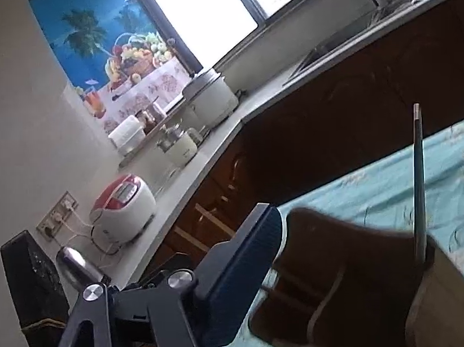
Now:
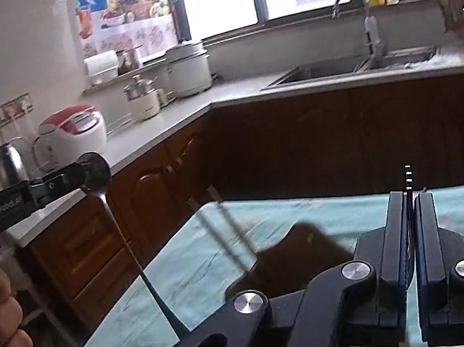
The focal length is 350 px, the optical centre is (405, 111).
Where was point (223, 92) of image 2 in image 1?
[250, 104]
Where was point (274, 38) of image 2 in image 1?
[278, 33]
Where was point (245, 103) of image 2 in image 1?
[274, 104]
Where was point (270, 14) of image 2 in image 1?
[267, 12]
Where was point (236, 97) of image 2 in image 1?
[263, 102]
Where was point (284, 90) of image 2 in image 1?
[307, 74]
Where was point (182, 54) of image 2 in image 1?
[197, 87]
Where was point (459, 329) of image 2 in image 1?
on the gripper
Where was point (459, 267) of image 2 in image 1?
on the gripper
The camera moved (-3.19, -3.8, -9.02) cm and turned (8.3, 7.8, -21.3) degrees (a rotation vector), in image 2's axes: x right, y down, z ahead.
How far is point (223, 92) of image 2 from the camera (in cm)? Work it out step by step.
Same point in image 1: (250, 104)
Lens distortion: too large to triangulate
Estimated depth ≈ 163.1 cm
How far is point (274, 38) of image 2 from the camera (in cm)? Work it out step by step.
Same point in image 1: (278, 33)
Lens distortion: too large to triangulate
Estimated depth ≈ 193.0 cm
